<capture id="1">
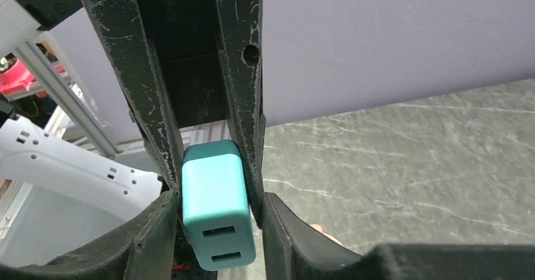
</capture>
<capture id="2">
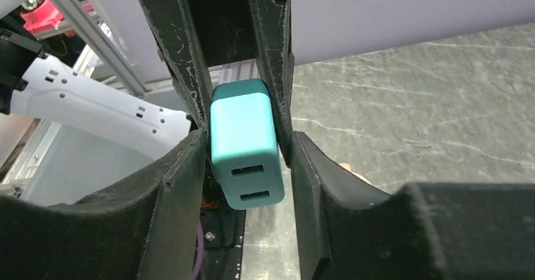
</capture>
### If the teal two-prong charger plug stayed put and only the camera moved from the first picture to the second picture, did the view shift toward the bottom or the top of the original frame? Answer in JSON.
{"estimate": "the bottom"}

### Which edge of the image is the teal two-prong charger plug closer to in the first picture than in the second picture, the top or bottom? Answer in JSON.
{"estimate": "bottom"}

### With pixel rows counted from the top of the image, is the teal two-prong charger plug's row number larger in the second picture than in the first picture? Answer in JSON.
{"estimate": "no"}

